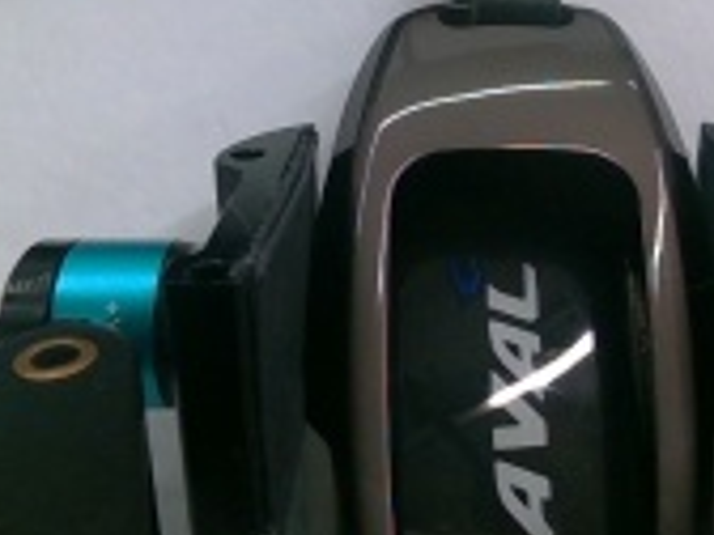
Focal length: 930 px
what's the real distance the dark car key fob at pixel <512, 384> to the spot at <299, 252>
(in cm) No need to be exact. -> 2 cm
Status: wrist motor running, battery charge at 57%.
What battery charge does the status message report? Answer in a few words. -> 57%
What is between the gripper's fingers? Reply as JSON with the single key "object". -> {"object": "glossy dark key fob with a bronze-grey frame"}
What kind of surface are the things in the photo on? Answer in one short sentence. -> They are on a plain, pale greyish-white surface.
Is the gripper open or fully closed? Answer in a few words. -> Open, with fingers apart
